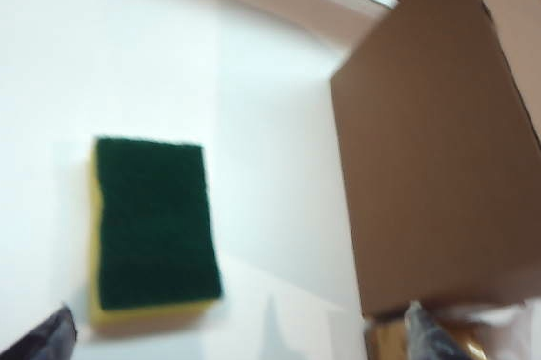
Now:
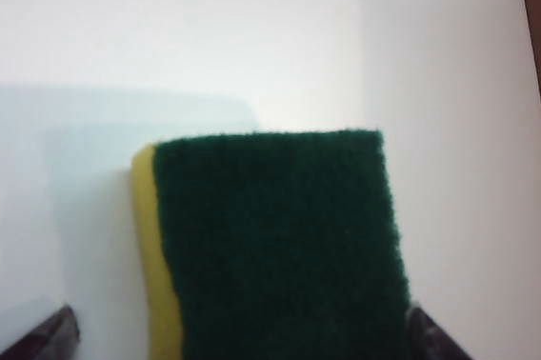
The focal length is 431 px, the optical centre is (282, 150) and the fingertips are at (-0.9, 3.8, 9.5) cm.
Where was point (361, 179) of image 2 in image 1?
[191, 164]
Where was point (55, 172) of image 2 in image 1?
[55, 159]
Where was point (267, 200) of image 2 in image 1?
[144, 166]
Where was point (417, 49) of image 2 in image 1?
[253, 122]
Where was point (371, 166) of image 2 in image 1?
[197, 159]
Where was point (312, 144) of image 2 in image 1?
[168, 147]
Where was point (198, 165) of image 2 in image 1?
[113, 147]
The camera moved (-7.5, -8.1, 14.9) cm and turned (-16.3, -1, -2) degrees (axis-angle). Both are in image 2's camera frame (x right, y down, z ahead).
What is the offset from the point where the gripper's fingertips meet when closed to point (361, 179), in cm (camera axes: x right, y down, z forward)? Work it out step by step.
Same point in image 1: (191, 164)
Lens distortion: small
Without the rotation = (191, 164) rotated by (16.3, 1, 2) degrees = (198, 36)
Parallax in x = 198 - 361 = -163 px
Pixels from centre = 198 - 282 = -84 px
Depth = (focal length * move right - pixels from centre * move ahead) / parallax = (431 * (-7.5) - (-84) * 14.9) / (-163) = (-3232.5 - (-1251.6)) / (-163) = -1980.9 / (-163) = 12.2 cm
Right of the camera = (x - centre x) * depth / focal length = (361 - 282) * 12.2 / 431 = 2.2 cm
Down from the camera = (y - centre y) * depth / focal length = (179 - 150) * 12.2 / 431 = 0.8 cm
From the fingertips = (right, down, depth) - fingertips = (2.2, 0.8, 12.2) - (-0.9, 3.8, 9.5) = (3.1, -3.0, 2.7) cm
Between the fingers? no
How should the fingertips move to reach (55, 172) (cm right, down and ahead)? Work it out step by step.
Same point in image 1: (55, 159)
Lens distortion: small
Without the rotation = (55, 159) rotated by (16.3, 1, 2) degrees = (58, 26)
Parallax in y = 26 - 172 = -146 px
Pixels from centre = 26 - 150 = -124 px
Depth = (focal length * move down - pixels from centre * move ahead) / parallax = (431 * (-8.1) - (-124) * 14.9) / (-146) = (-3491.1 - (-1847.6)) / (-146) = -1643.5 / (-146) = 11.3 cm
Right of the camera = (x - centre x) * depth / focal length = (55 - 282) * 11.3 / 431 = -6.0 cm
Down from the camera = (y - centre y) * depth / focal length = (172 - 150) * 11.3 / 431 = 0.6 cm
From the fingertips = (right, down, depth) - fingertips = (-6.0, 0.6, 11.3) - (-0.9, 3.8, 9.5) = (-5.1, -3.2, 1.8) cm
Between the fingers? no
